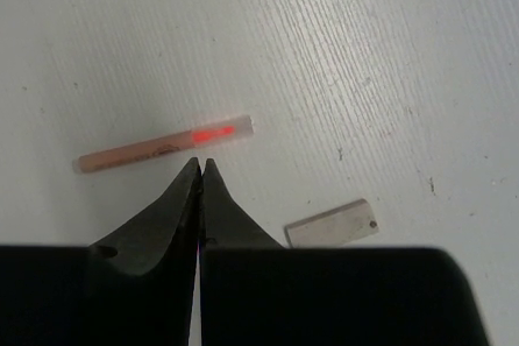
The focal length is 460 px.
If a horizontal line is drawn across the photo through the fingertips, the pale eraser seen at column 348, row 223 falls below it.
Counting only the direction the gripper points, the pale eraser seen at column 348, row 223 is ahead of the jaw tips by 4.8 centimeters.
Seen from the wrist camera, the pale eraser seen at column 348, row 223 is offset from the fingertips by 8.6 centimeters to the right.
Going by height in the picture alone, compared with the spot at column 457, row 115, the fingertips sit lower.
